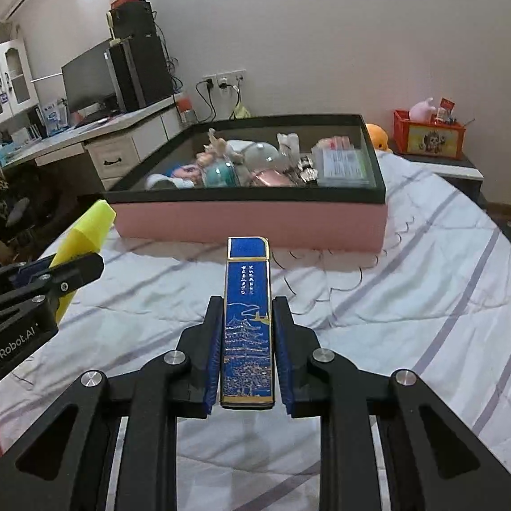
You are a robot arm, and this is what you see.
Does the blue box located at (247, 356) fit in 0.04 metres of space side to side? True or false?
true
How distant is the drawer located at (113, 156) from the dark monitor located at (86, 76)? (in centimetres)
That's roughly 72.1 centimetres.
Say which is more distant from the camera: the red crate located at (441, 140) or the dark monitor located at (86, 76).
The dark monitor is further away.
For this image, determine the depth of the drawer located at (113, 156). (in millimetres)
The depth is 1093 millimetres.
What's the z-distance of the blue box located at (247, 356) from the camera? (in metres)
I'd say 0.091 metres.
